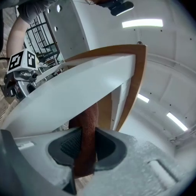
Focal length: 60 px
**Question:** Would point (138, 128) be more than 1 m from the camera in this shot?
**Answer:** Yes.

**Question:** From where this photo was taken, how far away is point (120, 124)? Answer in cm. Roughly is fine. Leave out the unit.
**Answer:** 32

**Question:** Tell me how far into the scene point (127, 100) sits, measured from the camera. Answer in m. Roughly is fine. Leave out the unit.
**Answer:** 0.19

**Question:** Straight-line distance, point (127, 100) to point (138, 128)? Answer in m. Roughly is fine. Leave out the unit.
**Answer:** 3.43

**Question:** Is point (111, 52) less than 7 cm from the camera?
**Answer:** No.

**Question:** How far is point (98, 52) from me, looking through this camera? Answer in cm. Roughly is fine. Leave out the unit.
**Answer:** 17

